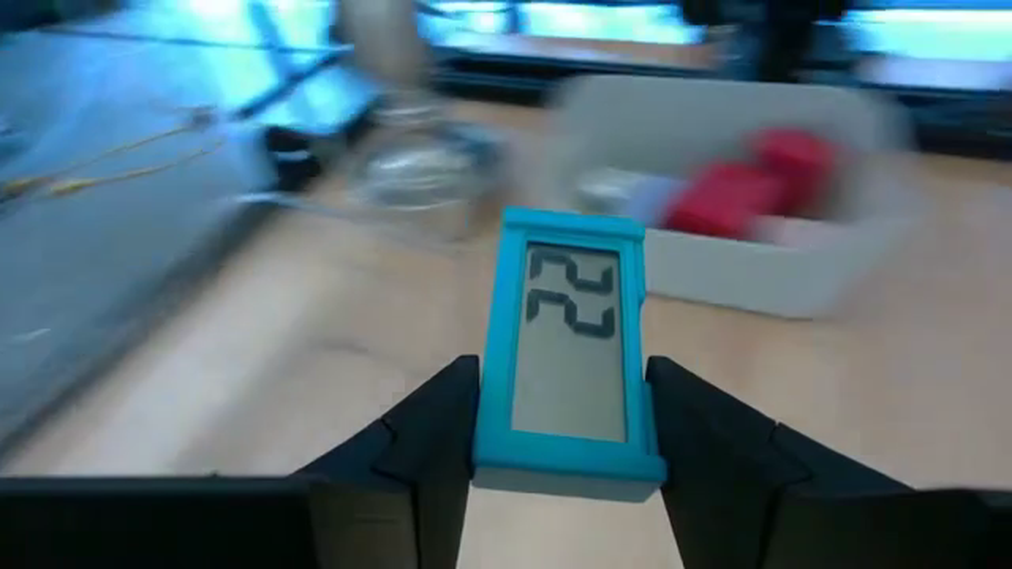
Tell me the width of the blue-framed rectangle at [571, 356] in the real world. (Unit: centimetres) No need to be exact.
Looks like 3 centimetres.
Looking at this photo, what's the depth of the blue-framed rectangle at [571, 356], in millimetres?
Roughly 101 millimetres.
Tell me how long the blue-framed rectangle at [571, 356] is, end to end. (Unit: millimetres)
Roughly 62 millimetres at its longest.
